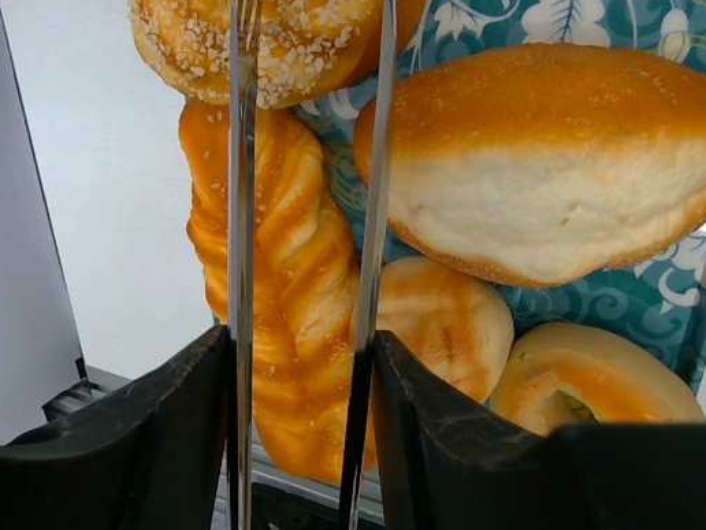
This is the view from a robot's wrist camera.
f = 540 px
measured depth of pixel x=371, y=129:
0.235 meters
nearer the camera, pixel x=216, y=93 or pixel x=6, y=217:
pixel x=216, y=93
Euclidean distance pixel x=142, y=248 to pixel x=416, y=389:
0.324 meters
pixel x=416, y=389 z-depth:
0.098 meters
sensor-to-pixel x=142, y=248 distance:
0.376 meters
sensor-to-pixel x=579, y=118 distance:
0.183 meters
